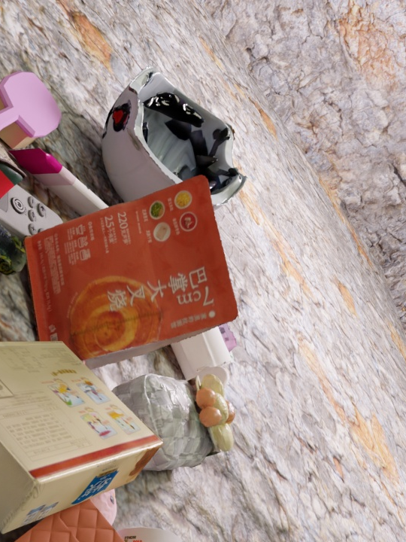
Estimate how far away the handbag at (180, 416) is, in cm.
81.1
